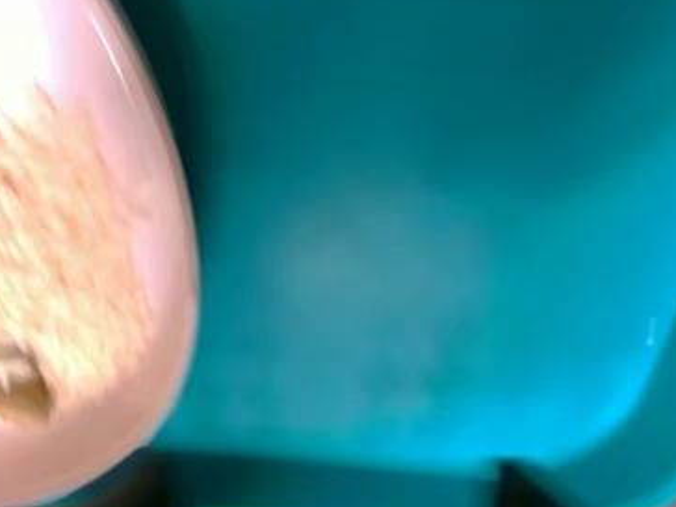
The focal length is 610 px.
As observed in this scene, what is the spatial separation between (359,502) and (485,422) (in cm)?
4.2

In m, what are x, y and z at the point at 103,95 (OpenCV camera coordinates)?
(-0.044, -0.029, 0.112)

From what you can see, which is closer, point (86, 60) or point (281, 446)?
point (86, 60)

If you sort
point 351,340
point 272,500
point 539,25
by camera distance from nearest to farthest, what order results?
point 539,25, point 351,340, point 272,500

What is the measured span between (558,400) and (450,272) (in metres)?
0.05

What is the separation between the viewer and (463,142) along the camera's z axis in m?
0.11

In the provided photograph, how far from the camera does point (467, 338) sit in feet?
0.46

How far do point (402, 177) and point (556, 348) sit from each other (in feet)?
0.18

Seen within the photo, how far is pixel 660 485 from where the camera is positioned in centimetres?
15.5

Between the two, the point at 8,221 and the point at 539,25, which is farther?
the point at 8,221

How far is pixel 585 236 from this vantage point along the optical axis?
0.12 meters

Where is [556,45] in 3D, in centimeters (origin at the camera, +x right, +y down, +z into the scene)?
(3.7, -3.5, 10.3)

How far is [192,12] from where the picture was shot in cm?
10.5

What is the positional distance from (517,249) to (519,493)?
0.181 feet

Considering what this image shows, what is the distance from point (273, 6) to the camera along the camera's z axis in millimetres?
104

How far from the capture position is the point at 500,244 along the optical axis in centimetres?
12.5

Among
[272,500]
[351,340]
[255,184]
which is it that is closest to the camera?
[255,184]

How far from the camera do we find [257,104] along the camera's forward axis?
0.372 feet

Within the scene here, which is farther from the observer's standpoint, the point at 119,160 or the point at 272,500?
the point at 272,500

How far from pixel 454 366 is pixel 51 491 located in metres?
0.12

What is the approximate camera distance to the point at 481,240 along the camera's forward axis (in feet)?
0.41

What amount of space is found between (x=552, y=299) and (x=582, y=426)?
0.04m

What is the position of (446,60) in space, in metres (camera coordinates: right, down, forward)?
(0.019, -0.034, 0.106)
